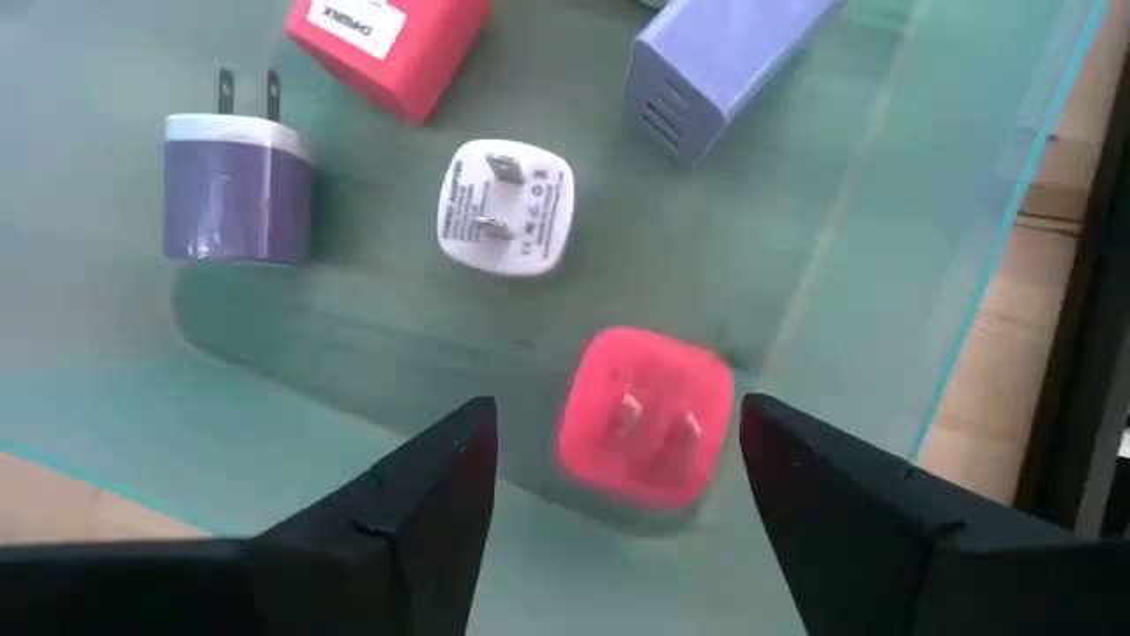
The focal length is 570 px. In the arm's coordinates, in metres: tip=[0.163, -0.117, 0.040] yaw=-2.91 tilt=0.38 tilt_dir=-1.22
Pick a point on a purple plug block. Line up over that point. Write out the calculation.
Purple plug block: at (237, 186)
Where the gripper would land: (622, 395)
Error right in the picture ≈ -0.092 m
Error up in the picture ≈ 0.050 m
Picture right, in the arm's axes = (cos(yaw), sin(yaw)) = (cos(-2.91), sin(-2.91)) = (-0.973, -0.230)
Picture up, in the arm's axes = (-sin(yaw), cos(yaw)) = (0.230, -0.973)
Move = error right × picture right + error up × picture up = -0.092 × (-0.973, -0.230) + 0.050 × (0.230, -0.973) = (0.101, -0.027) m
Target = tip + move = (0.163, -0.117) + (0.101, -0.027) = (0.264, -0.144) m
Length of the move = √(0.101² + (-0.027)²) = 0.105 m
Lined up to begin with (within 0.02 m)? 0.105 ≥ 0.02, so no
